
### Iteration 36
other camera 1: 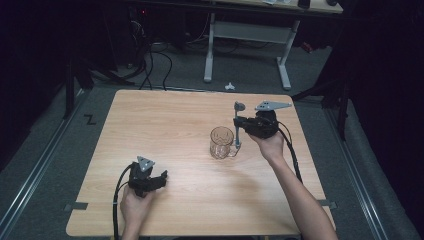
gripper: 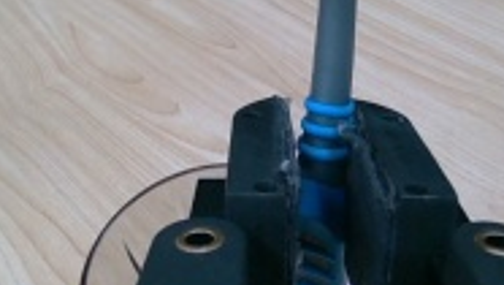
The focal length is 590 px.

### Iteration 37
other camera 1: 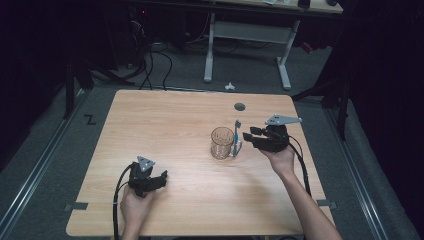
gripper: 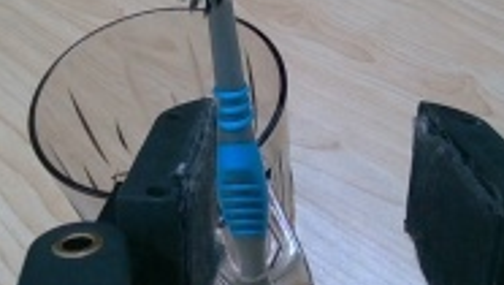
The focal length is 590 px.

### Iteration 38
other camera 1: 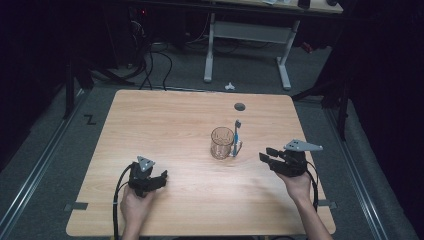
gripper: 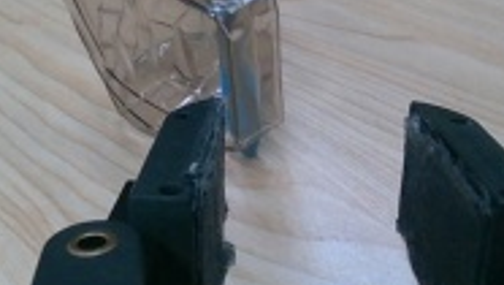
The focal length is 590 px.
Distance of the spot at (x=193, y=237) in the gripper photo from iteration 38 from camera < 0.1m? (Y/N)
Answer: Y
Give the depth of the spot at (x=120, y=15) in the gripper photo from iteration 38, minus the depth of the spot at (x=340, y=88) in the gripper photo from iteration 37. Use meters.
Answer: -0.107
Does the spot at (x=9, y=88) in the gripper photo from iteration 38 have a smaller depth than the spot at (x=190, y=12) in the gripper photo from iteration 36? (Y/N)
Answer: Y
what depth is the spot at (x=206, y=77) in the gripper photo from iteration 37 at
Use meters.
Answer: 0.224
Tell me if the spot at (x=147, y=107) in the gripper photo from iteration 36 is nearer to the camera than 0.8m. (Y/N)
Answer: Y
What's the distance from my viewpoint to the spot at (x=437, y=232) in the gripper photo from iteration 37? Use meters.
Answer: 0.091
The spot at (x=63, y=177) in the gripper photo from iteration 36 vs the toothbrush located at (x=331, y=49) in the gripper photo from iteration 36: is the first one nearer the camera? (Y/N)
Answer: N
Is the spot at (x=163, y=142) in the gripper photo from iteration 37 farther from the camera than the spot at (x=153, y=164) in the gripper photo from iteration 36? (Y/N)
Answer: N
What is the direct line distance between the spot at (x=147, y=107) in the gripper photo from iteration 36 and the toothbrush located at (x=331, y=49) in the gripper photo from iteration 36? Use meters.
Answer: 0.284
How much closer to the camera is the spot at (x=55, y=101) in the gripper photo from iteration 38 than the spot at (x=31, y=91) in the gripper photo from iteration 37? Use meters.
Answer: 0.048
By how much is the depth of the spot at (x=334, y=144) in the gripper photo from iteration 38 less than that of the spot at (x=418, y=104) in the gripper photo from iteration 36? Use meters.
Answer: 0.092
